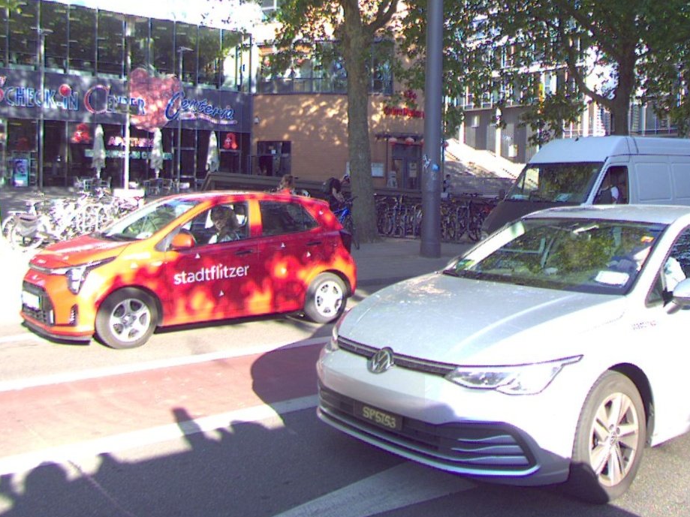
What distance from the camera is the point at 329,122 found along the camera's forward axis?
1754 inches

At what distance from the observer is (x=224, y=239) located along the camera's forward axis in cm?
789

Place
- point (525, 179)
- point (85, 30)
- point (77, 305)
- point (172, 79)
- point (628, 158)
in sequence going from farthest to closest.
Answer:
point (85, 30) → point (172, 79) → point (525, 179) → point (628, 158) → point (77, 305)

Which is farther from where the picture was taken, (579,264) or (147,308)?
(147,308)

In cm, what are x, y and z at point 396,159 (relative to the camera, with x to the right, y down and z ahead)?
(353, -647, 5024)

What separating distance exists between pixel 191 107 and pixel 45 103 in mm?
8211

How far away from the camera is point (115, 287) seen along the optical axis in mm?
7075

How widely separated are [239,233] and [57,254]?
187 centimetres

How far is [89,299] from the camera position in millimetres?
7013

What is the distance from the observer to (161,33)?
4794 centimetres

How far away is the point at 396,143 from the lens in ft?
169

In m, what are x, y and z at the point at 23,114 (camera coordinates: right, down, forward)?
(-16.57, -7.18, 38.34)

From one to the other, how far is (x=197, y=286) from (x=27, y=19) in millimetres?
42865

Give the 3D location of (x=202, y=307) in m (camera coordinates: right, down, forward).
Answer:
(-1.46, 0.47, 7.71)

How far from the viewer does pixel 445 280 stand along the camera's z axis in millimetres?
4631

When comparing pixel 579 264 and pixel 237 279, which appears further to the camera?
pixel 237 279

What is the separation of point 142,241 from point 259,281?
1.35m

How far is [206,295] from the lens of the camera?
305 inches

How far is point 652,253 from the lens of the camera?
428cm

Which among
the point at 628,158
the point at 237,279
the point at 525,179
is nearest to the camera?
the point at 237,279

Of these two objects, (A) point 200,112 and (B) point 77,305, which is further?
(A) point 200,112

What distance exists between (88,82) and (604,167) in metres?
34.5

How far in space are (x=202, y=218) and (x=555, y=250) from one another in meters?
3.66
